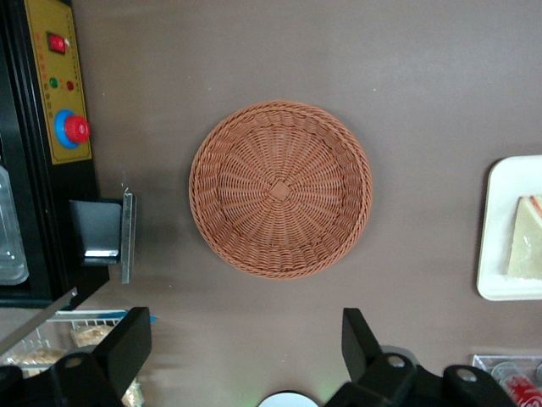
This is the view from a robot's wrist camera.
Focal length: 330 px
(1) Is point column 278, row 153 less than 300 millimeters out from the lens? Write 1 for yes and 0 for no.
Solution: 0
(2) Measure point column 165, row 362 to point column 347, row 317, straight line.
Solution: around 684 millimeters
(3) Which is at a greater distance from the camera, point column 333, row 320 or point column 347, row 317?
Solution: point column 333, row 320
